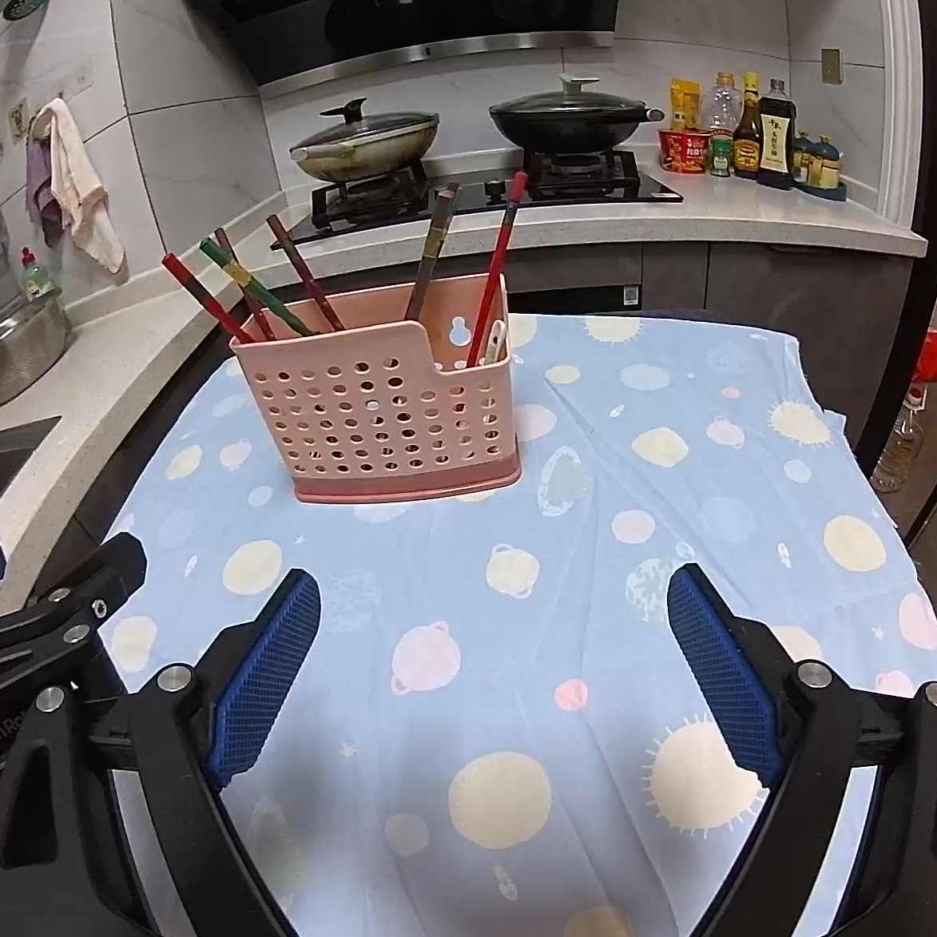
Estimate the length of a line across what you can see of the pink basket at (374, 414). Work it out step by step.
Real size ≈ 16.0 cm
Edges: (361, 290), (393, 500)
Apparent size = √((393 − 361)² + (500 − 290)²) = 212 px
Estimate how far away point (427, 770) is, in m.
0.219
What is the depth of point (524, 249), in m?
0.739
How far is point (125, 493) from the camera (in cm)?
46.2
